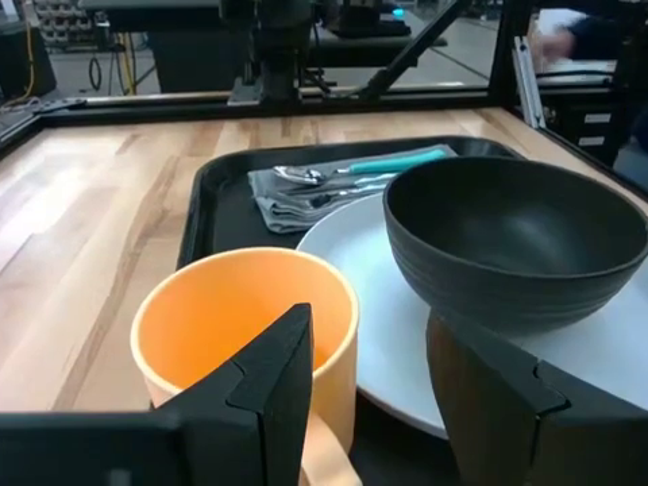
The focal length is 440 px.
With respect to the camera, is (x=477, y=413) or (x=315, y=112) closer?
(x=477, y=413)

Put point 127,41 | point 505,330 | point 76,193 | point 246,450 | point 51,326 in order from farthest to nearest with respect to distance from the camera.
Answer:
point 127,41 → point 76,193 → point 51,326 → point 505,330 → point 246,450

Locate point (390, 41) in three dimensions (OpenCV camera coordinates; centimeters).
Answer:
(14.5, -43.8, 94.7)

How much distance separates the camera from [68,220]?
0.442 meters

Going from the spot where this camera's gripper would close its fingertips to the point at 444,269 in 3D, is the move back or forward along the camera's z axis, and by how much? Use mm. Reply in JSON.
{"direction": "forward", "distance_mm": 112}

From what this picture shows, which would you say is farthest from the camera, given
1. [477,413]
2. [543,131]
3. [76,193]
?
[543,131]

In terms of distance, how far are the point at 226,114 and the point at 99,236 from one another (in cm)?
36.7

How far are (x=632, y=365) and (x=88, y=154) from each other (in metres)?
0.637

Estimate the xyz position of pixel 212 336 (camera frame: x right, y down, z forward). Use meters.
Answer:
(-0.052, 0.044, 0.203)

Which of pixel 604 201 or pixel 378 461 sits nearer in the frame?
pixel 378 461

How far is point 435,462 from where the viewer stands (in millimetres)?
218

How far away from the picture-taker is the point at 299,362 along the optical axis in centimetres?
8.1

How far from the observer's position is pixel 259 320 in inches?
8.36

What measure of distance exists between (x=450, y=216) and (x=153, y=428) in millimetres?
313

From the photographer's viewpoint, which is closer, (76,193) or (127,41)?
(76,193)

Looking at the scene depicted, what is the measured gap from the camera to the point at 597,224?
0.916 feet

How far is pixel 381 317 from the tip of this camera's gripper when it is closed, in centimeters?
19.0

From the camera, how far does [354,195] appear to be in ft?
1.432

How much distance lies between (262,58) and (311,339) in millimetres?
654

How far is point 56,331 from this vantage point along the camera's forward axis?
30.1 centimetres

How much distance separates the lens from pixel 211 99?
0.752 meters

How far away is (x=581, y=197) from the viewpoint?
293mm

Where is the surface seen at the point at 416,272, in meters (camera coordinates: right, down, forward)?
(0.051, 0.016, 0.241)

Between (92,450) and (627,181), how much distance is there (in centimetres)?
58.2

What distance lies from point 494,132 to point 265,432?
0.658 m

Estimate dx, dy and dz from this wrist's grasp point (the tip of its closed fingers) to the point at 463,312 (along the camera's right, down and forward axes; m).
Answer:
(0.062, 0.017, 0.119)

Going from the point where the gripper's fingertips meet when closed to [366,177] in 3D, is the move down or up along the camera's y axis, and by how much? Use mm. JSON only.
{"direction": "up", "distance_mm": 91}
